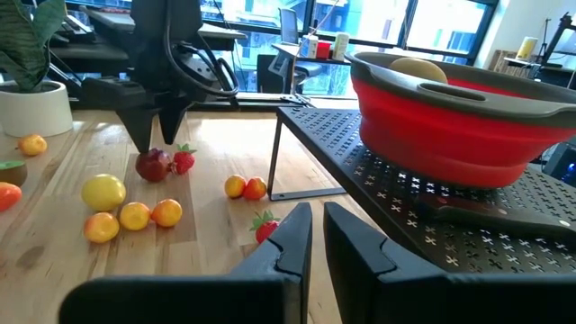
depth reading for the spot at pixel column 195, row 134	0.591 m.
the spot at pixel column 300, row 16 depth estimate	3.297 m.
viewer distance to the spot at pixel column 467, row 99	0.158 m.
